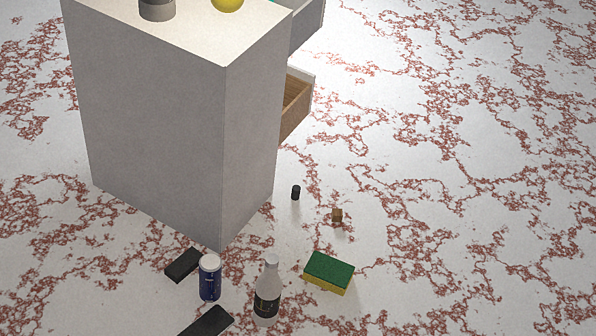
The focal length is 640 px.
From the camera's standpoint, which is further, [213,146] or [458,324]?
[458,324]

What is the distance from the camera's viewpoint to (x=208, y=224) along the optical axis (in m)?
1.582

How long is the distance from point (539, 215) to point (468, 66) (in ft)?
2.359

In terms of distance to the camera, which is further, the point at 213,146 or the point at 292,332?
the point at 292,332

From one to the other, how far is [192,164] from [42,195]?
1.702 feet

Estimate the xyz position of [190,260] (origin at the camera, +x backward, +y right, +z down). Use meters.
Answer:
(-1.588, -0.268, 0.231)

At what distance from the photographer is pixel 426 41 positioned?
2446 mm

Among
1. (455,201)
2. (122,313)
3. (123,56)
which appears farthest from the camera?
(455,201)

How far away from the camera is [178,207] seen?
5.268ft

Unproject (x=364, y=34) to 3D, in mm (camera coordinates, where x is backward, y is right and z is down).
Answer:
(-2434, 255, -511)

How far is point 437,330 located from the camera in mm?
1550

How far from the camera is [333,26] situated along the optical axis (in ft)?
8.045

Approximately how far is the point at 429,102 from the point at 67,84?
1.203m

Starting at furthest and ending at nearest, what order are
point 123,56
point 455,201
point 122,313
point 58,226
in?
point 455,201
point 58,226
point 122,313
point 123,56

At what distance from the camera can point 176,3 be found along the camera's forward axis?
53.65 inches

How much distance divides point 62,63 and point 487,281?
1.508m

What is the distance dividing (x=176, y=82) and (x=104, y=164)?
18.07 inches

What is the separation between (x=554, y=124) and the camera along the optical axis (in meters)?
2.165

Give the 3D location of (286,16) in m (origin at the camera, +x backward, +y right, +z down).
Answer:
(-1.372, -0.024, -0.328)

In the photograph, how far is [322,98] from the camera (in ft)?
7.006

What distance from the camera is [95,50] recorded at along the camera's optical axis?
4.581 ft

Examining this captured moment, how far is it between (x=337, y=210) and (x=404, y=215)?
198 mm
